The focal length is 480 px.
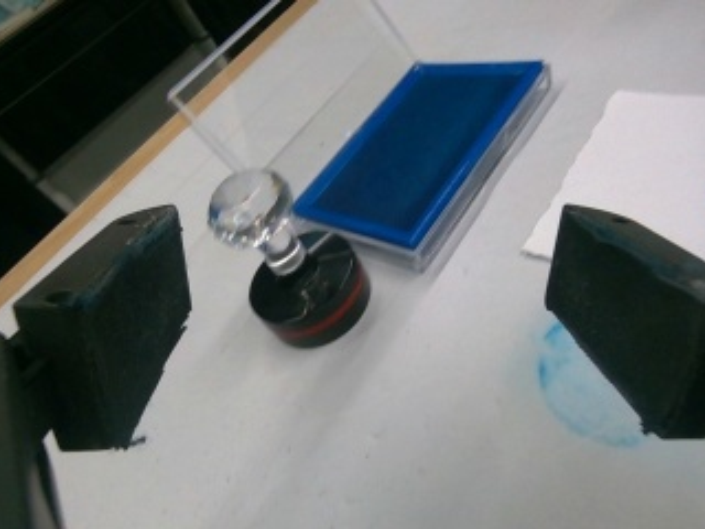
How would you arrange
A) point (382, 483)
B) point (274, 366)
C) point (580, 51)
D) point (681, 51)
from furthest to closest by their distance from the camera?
point (580, 51), point (681, 51), point (274, 366), point (382, 483)

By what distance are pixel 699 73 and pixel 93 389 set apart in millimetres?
276

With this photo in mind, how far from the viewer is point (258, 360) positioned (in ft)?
0.726

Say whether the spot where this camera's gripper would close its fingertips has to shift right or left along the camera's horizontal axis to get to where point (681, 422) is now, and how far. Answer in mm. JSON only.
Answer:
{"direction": "right", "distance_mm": 48}

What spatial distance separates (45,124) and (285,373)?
161.4 cm

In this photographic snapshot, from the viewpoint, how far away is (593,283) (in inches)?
3.58

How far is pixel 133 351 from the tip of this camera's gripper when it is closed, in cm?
5.3

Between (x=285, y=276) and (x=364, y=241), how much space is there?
1.73 inches

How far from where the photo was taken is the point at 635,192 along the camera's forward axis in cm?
19.8

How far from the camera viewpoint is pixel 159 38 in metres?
1.654

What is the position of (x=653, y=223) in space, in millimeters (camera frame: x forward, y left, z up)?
(186, -116, 16)

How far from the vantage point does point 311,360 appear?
0.209m

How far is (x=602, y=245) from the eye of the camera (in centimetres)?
8.7

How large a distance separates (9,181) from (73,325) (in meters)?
1.686

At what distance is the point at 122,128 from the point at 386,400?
68.51 inches

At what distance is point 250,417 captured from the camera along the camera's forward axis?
20.2 cm

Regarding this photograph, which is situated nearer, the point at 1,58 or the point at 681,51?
the point at 681,51

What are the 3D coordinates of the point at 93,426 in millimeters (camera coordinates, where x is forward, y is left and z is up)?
(70, 39, -24)

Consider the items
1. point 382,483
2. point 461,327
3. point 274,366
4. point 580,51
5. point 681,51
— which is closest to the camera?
point 382,483

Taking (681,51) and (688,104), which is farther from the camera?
(681,51)

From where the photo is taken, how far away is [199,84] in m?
0.241

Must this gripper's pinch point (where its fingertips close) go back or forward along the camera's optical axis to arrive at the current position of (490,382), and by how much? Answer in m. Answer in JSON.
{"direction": "forward", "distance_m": 0.064}

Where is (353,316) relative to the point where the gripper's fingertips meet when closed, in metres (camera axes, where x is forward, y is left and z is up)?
(0.102, 0.003, -0.027)

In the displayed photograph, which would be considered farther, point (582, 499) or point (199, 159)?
point (199, 159)

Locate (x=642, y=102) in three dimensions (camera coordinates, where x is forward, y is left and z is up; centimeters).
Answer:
(22.8, -13.7, 7.7)

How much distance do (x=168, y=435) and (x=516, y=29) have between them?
317 mm

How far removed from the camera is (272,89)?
1.359 ft
